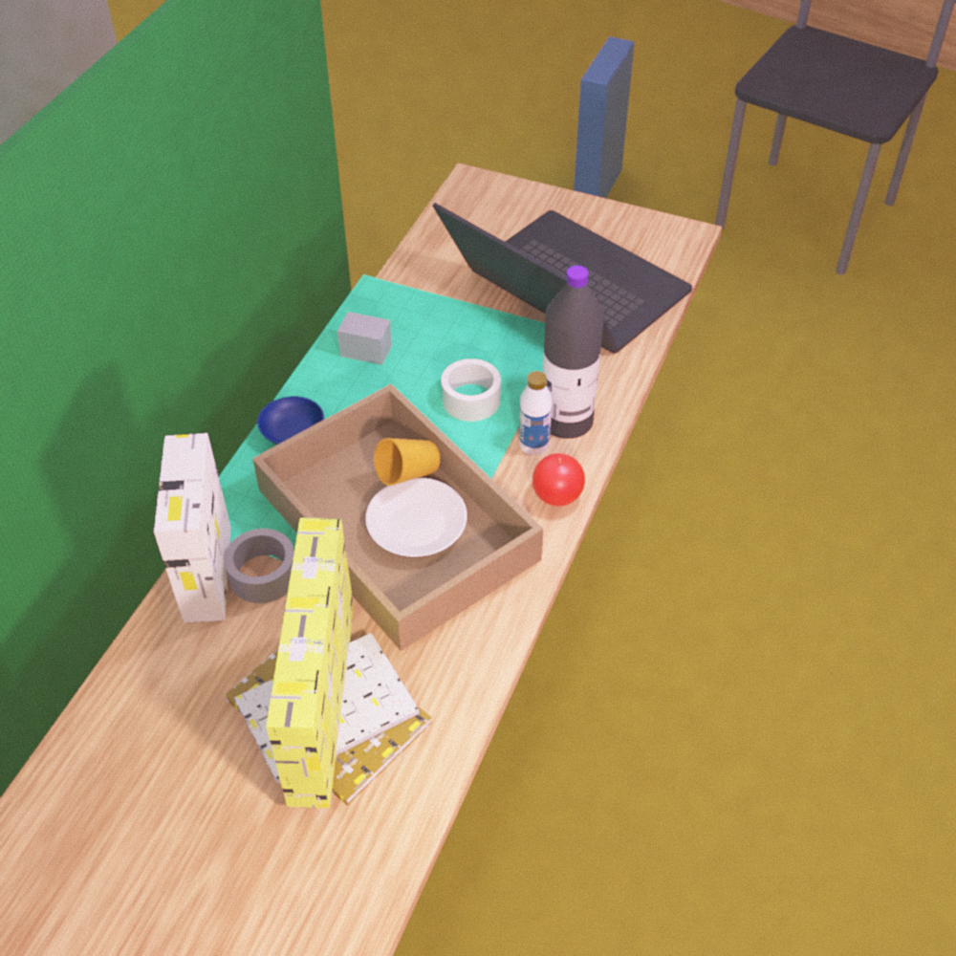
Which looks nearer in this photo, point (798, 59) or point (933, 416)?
point (933, 416)

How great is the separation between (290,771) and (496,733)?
1.12m

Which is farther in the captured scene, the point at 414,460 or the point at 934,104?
the point at 934,104

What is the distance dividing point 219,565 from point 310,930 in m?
0.53

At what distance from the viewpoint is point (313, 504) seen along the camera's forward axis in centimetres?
192.1

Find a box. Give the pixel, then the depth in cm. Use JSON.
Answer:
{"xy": [193, 528], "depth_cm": 162.3}

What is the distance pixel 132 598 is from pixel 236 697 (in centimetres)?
77.6

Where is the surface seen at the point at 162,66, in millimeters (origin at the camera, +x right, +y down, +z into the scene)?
(-500, -652, 1961)

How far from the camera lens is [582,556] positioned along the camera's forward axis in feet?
9.41

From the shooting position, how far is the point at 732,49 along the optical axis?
4.31m

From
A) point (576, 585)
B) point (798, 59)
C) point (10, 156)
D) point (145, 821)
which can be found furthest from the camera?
point (798, 59)

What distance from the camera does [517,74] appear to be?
4.21 metres

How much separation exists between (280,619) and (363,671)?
0.548 feet

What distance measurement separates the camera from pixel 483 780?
2.50 m

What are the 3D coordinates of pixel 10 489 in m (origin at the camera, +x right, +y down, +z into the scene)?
(-0.722, 0.018, 1.914)

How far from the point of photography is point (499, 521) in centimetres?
188.2

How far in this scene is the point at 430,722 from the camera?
5.494ft

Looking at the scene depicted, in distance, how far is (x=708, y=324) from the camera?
11.106 feet
